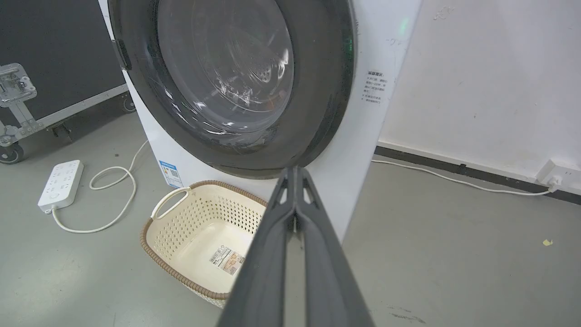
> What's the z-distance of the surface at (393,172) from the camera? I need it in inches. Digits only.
35.9
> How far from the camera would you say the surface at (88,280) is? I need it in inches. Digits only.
21.5
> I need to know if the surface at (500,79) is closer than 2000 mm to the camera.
yes
